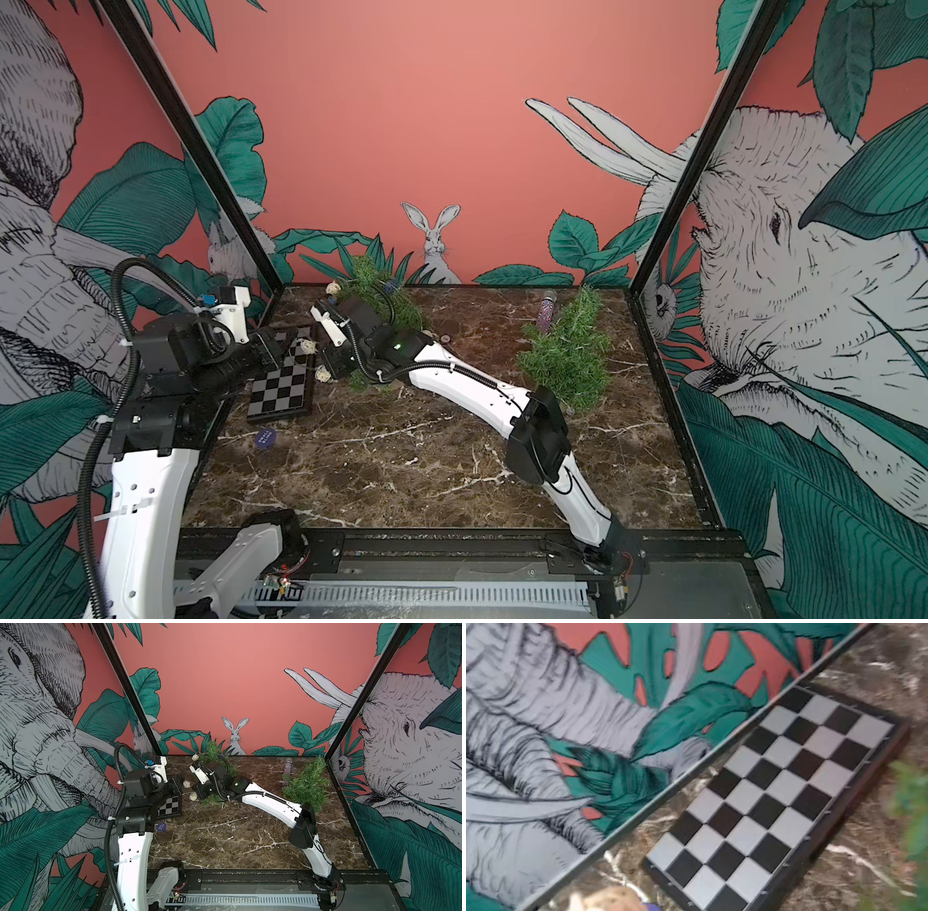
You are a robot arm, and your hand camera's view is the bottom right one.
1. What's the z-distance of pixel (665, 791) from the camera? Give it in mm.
557
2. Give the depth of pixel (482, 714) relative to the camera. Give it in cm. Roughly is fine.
38
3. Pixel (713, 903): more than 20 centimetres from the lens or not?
Yes.
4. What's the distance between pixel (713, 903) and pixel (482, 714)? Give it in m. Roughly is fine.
0.27
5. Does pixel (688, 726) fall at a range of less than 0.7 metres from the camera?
Yes.
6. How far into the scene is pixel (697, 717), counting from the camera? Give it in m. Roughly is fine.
0.52
